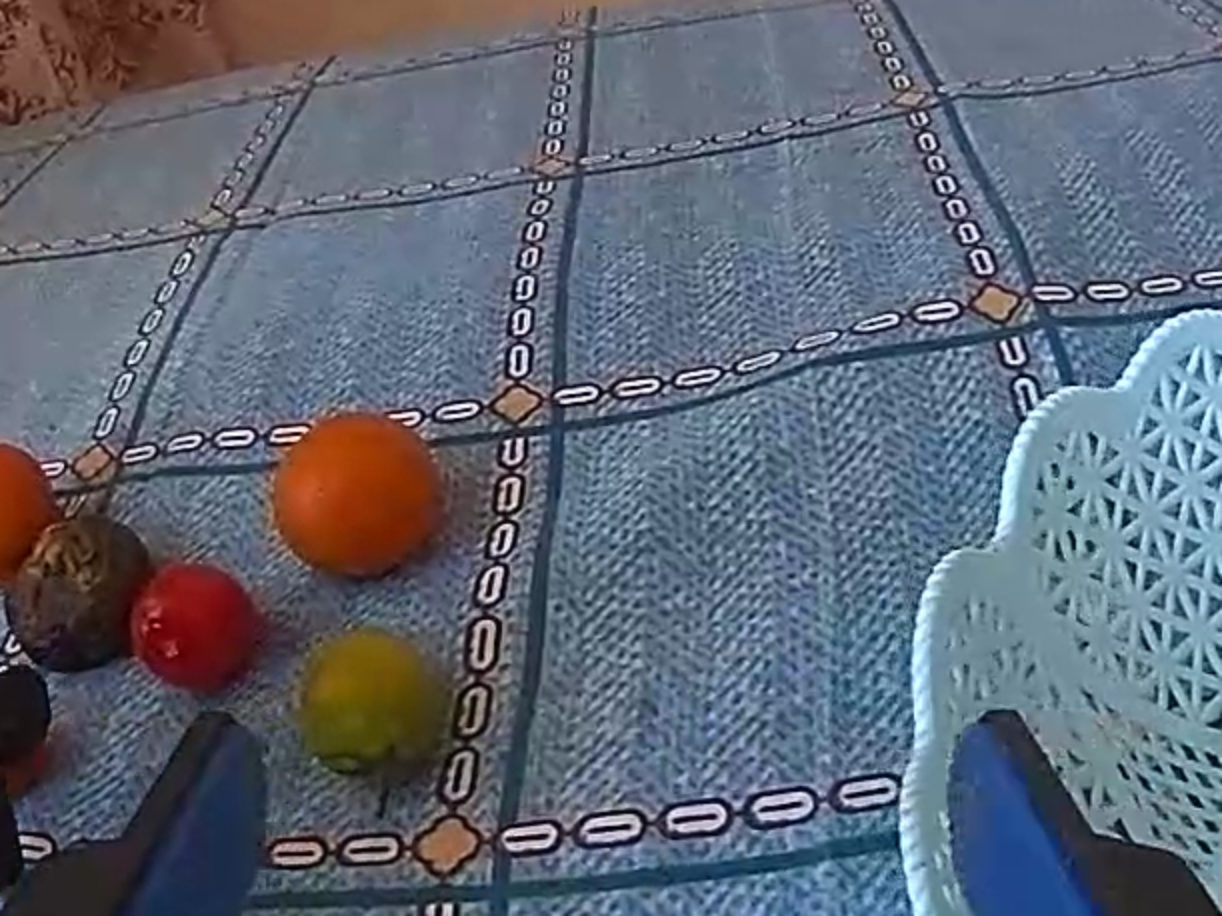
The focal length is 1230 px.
Is the dark round fruit near (83, 577)'s center x pixel coordinate less than the orange fruit near (361, 495)'s? Answer: yes
Sweeping your eyes across this photo in one direction, from which side, left or right, should you start so that the dark round fruit near (83, 577) is seen before the orange fruit near (361, 495)? Answer: left
